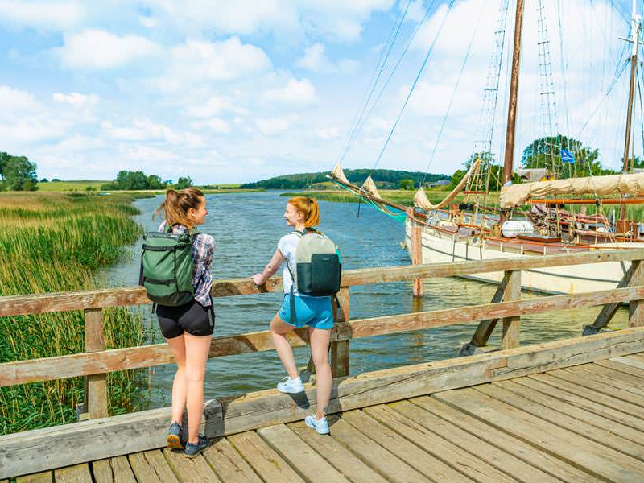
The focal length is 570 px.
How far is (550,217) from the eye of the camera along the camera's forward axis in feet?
74.1

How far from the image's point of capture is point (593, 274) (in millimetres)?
18210

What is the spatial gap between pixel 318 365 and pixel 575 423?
194 cm

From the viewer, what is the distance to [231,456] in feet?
11.7

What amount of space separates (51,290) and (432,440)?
7521mm

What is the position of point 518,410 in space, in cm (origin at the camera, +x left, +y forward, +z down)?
(-149, 438, 128)

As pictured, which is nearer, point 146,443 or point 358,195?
point 146,443

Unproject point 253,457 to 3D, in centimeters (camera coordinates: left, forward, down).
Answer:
(43, 355, 135)

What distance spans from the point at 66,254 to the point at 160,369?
897cm

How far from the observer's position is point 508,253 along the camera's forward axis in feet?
66.2

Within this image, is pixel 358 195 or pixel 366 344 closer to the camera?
pixel 366 344

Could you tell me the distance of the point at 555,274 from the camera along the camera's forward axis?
19000 mm

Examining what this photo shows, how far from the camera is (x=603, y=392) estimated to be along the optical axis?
4808 mm

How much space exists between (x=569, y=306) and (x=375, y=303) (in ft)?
37.4

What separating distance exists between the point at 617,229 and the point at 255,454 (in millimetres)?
19969

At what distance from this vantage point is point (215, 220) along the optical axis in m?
56.1

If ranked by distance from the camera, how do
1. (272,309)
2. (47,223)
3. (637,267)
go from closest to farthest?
(637,267) < (272,309) < (47,223)

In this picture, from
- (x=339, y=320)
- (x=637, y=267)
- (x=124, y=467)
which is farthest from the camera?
(x=637, y=267)

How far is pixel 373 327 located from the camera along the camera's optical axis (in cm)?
458

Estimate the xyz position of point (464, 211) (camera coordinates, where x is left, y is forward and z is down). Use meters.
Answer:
(-7.60, 30.56, -1.61)

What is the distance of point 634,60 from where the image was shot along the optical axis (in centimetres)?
2912

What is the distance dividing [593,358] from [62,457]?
480cm

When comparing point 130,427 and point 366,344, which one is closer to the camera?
point 130,427
